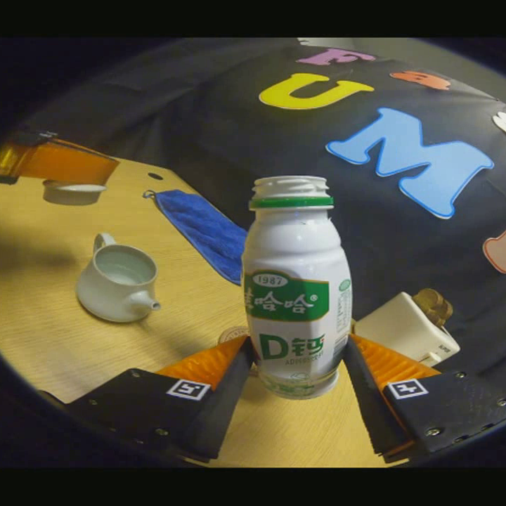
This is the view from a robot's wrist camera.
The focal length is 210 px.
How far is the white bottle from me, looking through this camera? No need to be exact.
Roughly 9 centimetres.
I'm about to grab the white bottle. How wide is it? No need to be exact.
Roughly 6 centimetres.
